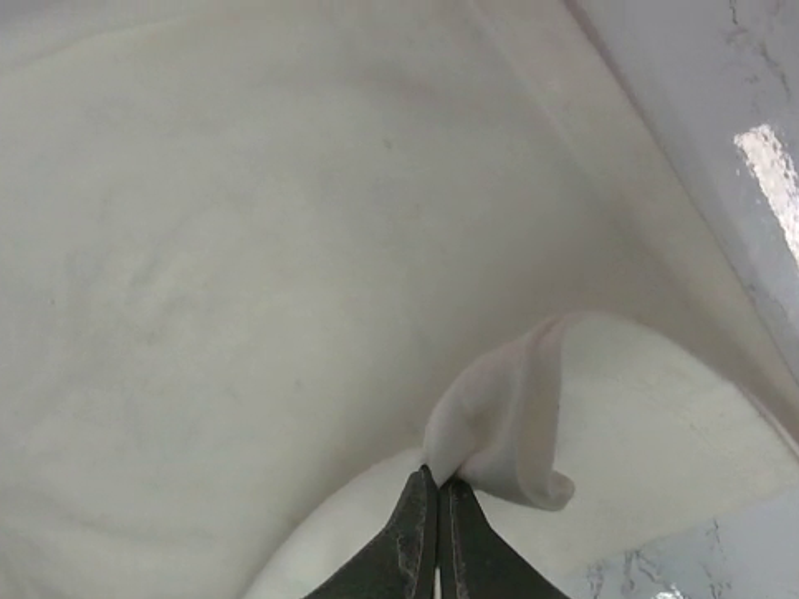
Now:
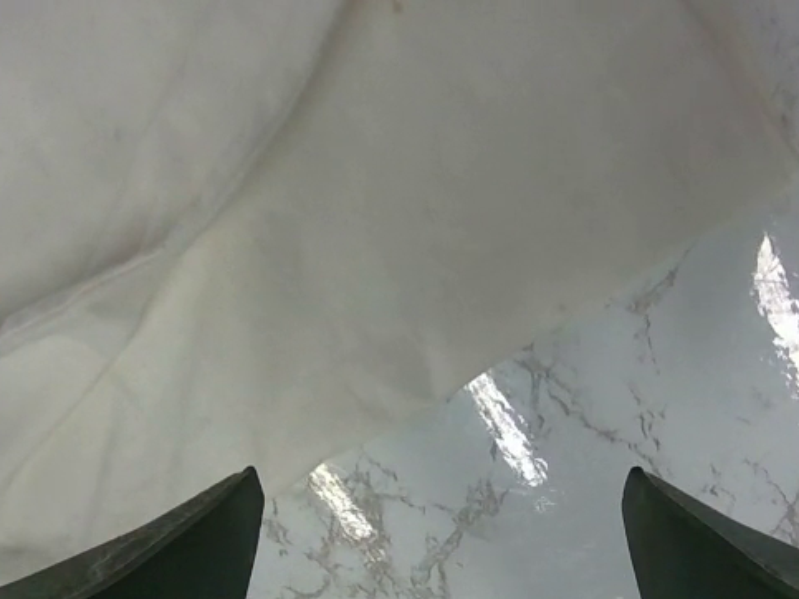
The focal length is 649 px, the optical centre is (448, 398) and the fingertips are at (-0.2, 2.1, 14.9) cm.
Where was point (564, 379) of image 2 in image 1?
[650, 559]
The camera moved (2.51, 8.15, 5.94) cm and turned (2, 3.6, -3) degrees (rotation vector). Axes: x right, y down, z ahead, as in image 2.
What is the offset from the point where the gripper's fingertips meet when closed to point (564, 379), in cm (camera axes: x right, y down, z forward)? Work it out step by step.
Same point in image 1: (650, 559)
Lens distortion: small
Without the rotation = (650, 559) rotated by (-2, -3.6, 3) degrees = (599, 590)
Parallax in y = 590 - 379 = 211 px
Pixels from centre = 590 - 398 = 192 px
Depth = (focal length · move down - pixels from centre · move ahead) / parallax = (649 · 8.15 - 192 · 5.94) / 211 = (5289.35 - 1140.48) / 211 = 4148.87 / 211 = 19.7 cm
Right of the camera = (x - centre x) · depth / focal length = (564 - 448) · 19.7 / 649 = 3.5 cm
Down from the camera = (y - centre y) · depth / focal length = (379 - 398) · 19.7 / 649 = -0.6 cm
From the fingertips = (right, down, depth) - fingertips = (3.5, -0.6, 19.7) - (-0.2, 2.1, 14.9) = (3.7, -2.7, 4.8) cm
Between the fingers? no
